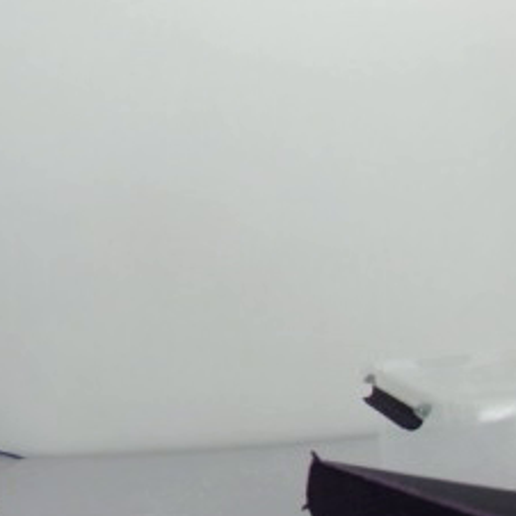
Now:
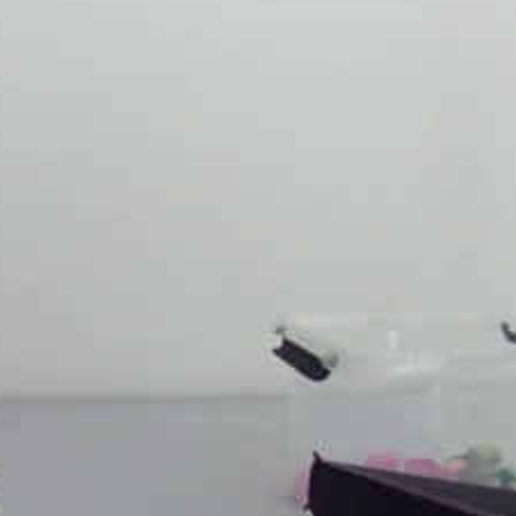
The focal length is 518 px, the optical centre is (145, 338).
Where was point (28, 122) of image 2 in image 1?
[101, 181]
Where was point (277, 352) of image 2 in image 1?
[368, 401]
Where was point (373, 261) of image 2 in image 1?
[447, 295]
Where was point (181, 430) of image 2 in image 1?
[271, 478]
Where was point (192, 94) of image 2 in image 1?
[259, 143]
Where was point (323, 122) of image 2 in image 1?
[387, 160]
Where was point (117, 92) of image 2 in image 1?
[185, 146]
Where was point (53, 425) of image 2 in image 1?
[144, 479]
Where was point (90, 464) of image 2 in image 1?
out of view
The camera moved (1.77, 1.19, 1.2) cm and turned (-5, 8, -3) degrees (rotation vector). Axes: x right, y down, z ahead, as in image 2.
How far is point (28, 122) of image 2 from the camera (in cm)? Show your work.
Same point in image 1: (101, 181)
Lens distortion: too large to triangulate
Estimated depth ≈ 72.3 cm
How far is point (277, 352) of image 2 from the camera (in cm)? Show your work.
Same point in image 1: (368, 401)
Lens distortion: too large to triangulate
Estimated depth ≈ 43.0 cm
